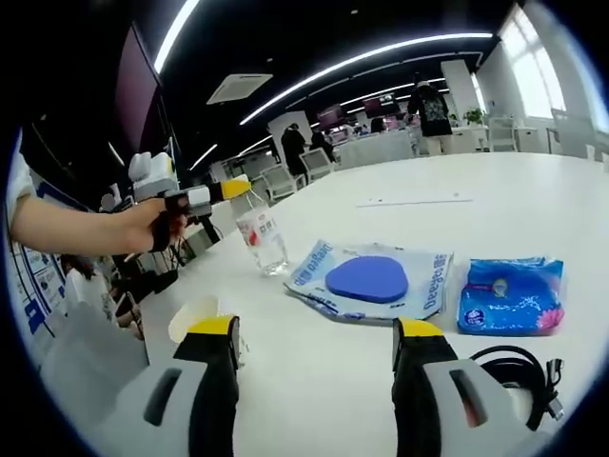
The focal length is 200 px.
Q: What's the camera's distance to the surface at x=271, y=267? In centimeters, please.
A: 33.2 cm
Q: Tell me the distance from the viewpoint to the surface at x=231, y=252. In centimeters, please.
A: 52.6 cm
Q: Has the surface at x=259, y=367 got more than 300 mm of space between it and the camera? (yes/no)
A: no
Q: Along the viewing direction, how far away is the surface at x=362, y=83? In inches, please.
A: 167.5 in
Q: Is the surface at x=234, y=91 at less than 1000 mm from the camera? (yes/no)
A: no
